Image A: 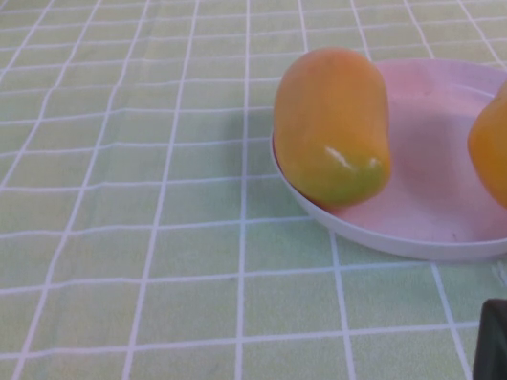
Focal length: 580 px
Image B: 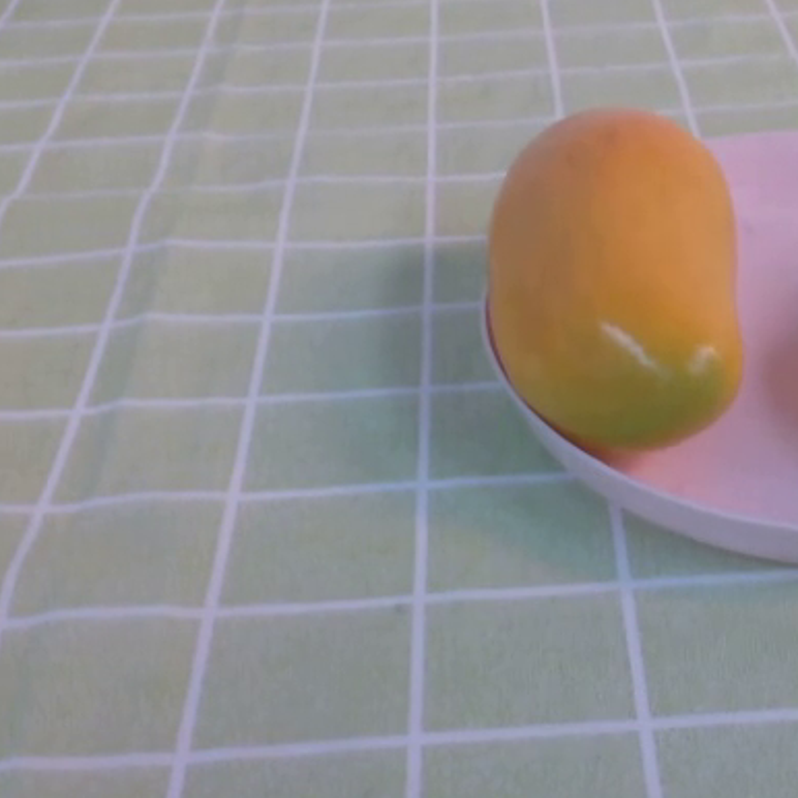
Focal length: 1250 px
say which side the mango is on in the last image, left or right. Right.
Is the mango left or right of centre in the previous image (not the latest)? Right.
